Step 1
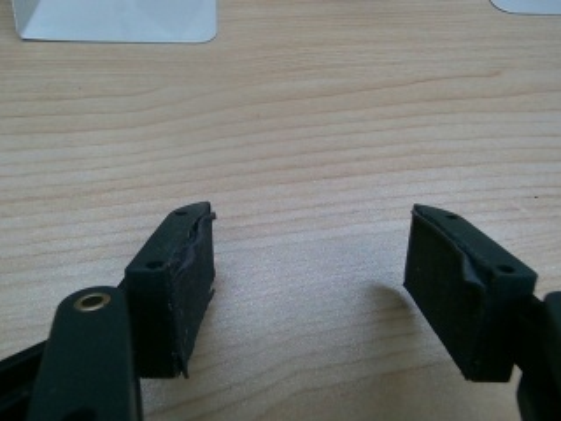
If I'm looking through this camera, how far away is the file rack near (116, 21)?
176 mm
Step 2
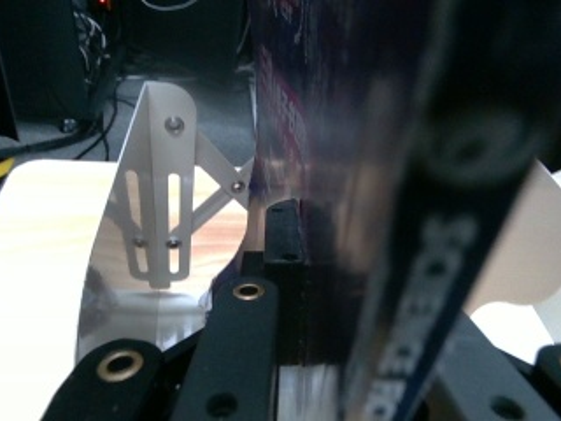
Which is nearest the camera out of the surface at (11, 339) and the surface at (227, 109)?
The surface at (11, 339)
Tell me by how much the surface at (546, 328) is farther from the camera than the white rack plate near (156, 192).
119 mm
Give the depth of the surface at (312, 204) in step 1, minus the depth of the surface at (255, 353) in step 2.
67 mm
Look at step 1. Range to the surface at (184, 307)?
73 mm
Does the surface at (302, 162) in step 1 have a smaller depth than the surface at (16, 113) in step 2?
Yes
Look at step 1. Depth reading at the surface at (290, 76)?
166 mm
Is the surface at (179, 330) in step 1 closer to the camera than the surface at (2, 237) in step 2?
Yes
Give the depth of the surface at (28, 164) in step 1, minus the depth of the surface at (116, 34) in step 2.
-1510 mm
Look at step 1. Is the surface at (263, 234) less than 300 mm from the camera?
Yes
